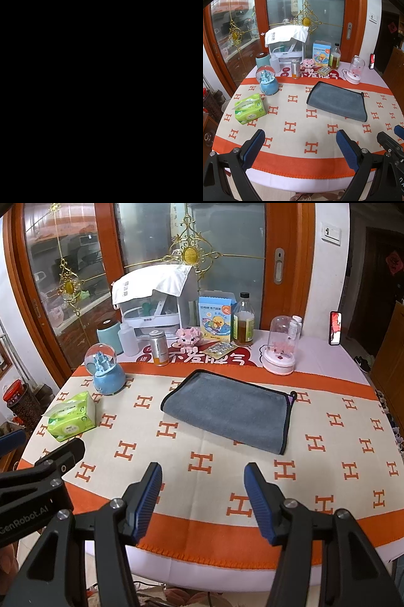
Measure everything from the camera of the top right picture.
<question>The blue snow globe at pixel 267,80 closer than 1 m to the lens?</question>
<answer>Yes.</answer>
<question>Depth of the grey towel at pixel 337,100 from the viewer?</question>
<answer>0.451 m.</answer>
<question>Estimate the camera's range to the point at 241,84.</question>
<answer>0.555 m.</answer>
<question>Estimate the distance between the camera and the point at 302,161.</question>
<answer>0.281 m.</answer>
